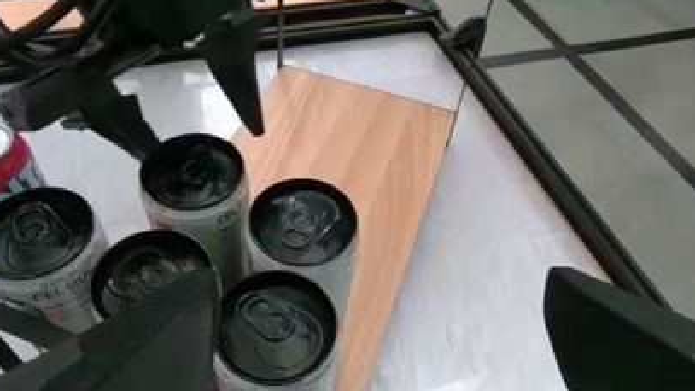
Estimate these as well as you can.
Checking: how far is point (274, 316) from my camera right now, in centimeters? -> Roughly 23.8 centimeters
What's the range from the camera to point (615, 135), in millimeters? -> Roughly 1981 millimeters
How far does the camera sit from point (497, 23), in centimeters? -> Roughly 243.6 centimeters
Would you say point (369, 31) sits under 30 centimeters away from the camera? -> Nope
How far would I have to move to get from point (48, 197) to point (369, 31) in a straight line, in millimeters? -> Roughly 552 millimeters
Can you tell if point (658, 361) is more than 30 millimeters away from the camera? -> Yep
